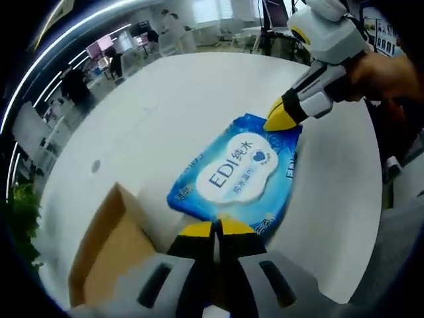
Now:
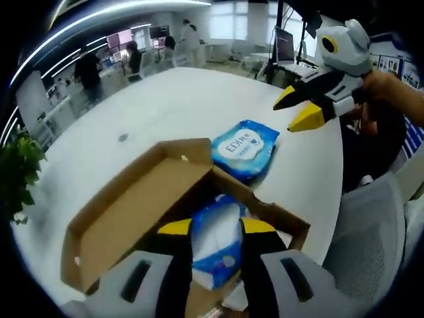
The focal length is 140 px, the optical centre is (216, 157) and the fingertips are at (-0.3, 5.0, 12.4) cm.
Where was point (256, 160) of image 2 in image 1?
[265, 198]
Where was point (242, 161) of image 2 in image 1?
[239, 205]
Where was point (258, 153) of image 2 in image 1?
[268, 181]
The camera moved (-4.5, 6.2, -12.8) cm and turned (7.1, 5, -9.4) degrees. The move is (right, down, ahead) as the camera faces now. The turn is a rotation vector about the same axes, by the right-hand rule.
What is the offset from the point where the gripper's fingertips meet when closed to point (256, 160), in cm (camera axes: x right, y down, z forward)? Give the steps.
Match in image 1: (265, 198)
Lens distortion: small
With the camera's turn undone = (265, 198) rotated by (-7.1, -5, 9.4) degrees = (245, 223)
Parallax in y = 223 - 160 = 63 px
Pixels from centre = 223 - 157 = 66 px
Depth = (focal length × move down - pixels from centre × move ahead) / parallax = (140 × 6.2 - 66 × (-12.8)) / 63 = (868 - (-844.8)) / 63 = 1712.8 / 63 = 27.2 cm
Right of the camera = (x - centre x) × depth / focal length = (256 - 216) × 27.2 / 140 = 7.8 cm
Down from the camera = (y - centre y) × depth / focal length = (160 - 157) × 27.2 / 140 = 0.6 cm
From the fingertips = (right, down, depth) - fingertips = (7.8, 0.6, 27.2) - (-0.3, 5.0, 12.4) = (8.1, -4.4, 14.8) cm
If I closed now, would that point be between the fingertips? no
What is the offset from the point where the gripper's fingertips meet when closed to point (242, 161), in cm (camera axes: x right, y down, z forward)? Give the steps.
Match in image 1: (239, 205)
Lens distortion: small
With the camera's turn undone = (239, 205) rotated by (-7.1, -5, 9.4) degrees = (218, 227)
Parallax in y = 227 - 161 = 66 px
Pixels from centre = 227 - 157 = 70 px
Depth = (focal length × move down - pixels from centre × move ahead) / parallax = (140 × 6.2 - 70 × (-12.8)) / 66 = (868 - (-896)) / 66 = 1764 / 66 = 26.7 cm
Right of the camera = (x - centre x) × depth / focal length = (242 - 216) × 26.7 / 140 = 5.0 cm
Down from the camera = (y - centre y) × depth / focal length = (161 - 157) × 26.7 / 140 = 0.8 cm
From the fingertips = (right, down, depth) - fingertips = (5.0, 0.8, 26.7) - (-0.3, 5.0, 12.4) = (5.3, -4.2, 14.3) cm
If I closed now, would that point be between the fingertips? no
